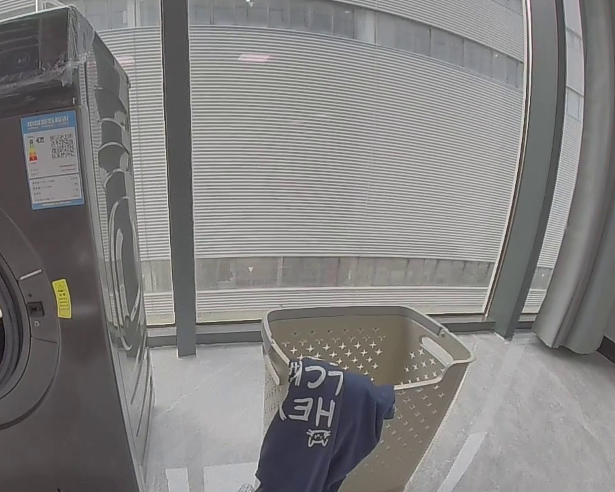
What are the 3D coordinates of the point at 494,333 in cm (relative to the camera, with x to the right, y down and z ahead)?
(94.9, 38.0, 169.7)

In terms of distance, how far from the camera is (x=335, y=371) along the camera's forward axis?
500mm

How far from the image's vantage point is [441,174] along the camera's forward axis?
1.515m

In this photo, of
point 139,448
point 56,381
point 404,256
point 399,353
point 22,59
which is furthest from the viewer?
point 404,256

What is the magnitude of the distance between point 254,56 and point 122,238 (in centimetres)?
88.3

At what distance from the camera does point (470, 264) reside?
1696 mm

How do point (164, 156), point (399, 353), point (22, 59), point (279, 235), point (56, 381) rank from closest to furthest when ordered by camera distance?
point (22, 59)
point (56, 381)
point (399, 353)
point (164, 156)
point (279, 235)

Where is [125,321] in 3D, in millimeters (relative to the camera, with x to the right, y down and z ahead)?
(-301, 118, 521)

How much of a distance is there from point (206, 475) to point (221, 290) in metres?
0.755

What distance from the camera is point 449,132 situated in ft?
4.854

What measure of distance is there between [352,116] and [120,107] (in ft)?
2.994

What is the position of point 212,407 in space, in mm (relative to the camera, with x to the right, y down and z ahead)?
(-254, 448, 878)

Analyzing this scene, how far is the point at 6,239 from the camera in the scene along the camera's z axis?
1.117 ft

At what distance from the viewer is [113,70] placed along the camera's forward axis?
0.525m

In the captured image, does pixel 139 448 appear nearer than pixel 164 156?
Yes

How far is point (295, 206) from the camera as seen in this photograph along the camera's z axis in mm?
1331

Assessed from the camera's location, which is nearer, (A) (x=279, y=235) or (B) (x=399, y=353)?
(B) (x=399, y=353)

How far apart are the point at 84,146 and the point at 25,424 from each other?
1.475ft

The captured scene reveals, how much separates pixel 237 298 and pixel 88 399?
0.916 meters

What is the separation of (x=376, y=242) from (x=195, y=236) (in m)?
0.719

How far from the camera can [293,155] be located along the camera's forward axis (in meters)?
1.283

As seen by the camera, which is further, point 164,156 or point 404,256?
point 404,256

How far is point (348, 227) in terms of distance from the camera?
1425 millimetres
